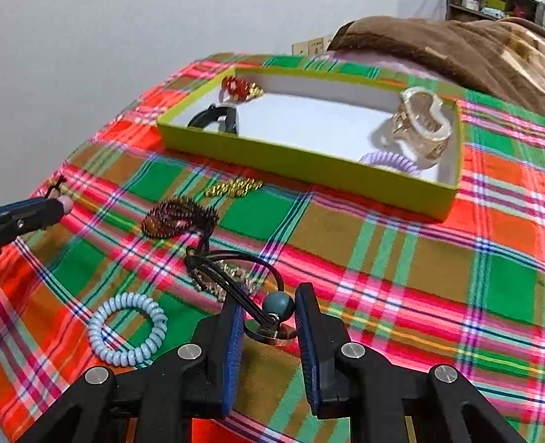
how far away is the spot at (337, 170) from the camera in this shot Around 21.6 cm.
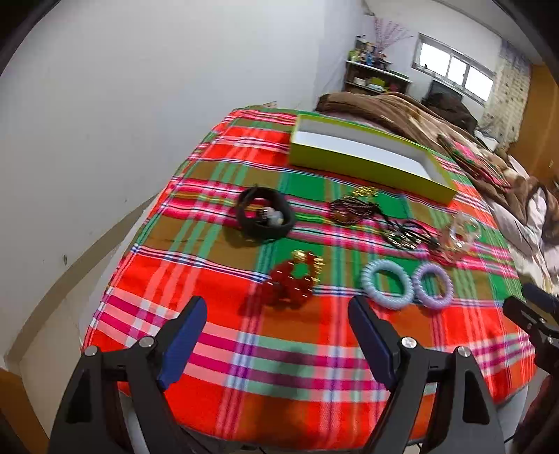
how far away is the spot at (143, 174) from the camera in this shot Around 75.0 cm.
